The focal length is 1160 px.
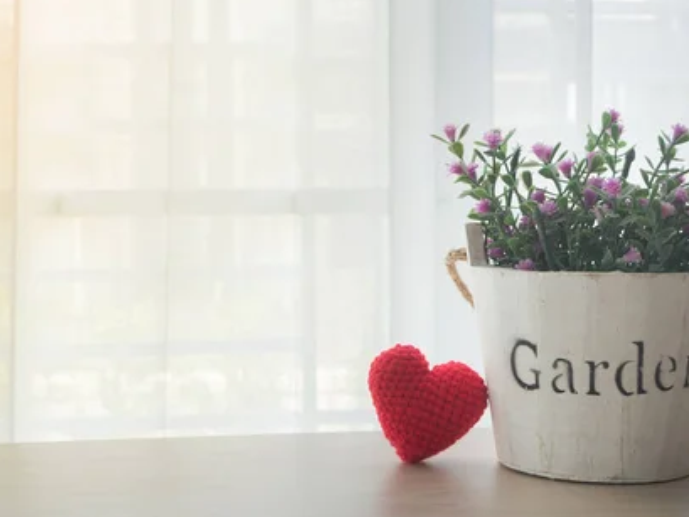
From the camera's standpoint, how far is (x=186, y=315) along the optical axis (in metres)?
1.98

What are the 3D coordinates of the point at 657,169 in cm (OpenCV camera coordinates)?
(21, -6, 76)

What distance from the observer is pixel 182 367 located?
1.99m

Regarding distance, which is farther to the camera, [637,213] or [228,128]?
[228,128]

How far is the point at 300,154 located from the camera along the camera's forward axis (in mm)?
2002

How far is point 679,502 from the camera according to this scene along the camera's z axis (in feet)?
2.28

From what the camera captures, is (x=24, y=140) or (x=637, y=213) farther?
(x=24, y=140)

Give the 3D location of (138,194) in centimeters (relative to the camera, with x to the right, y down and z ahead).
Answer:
(-35, -11, 197)

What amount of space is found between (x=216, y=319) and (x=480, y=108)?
0.61 metres

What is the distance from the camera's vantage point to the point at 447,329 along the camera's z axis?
2.08m

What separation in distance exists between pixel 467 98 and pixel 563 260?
1349 millimetres

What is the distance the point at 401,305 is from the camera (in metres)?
2.04

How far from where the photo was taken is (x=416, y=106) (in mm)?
2051

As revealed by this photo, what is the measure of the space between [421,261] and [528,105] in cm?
35

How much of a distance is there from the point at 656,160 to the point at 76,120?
1.02m

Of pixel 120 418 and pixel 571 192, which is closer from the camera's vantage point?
pixel 571 192

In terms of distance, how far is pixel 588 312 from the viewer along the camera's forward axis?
0.74 m

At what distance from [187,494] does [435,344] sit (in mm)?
1382

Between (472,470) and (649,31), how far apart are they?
154 centimetres

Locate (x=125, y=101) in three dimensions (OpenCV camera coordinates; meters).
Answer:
(-0.37, -0.27, 1.97)

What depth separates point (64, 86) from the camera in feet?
6.43
